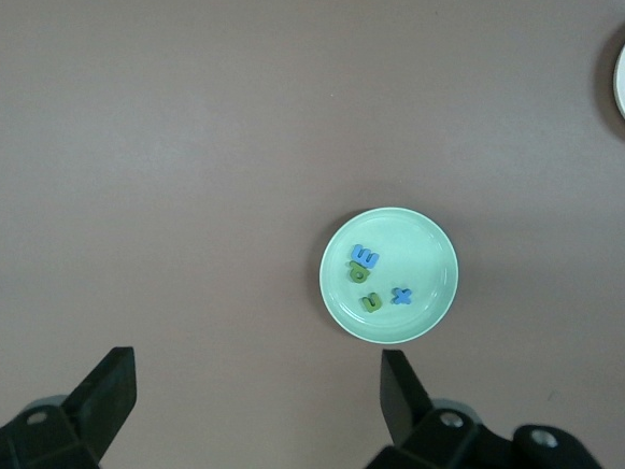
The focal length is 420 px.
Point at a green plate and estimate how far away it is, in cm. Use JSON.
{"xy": [417, 261], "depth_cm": 61.6}
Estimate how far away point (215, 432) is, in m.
0.646
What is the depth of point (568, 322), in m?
0.631
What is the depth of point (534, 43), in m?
0.593
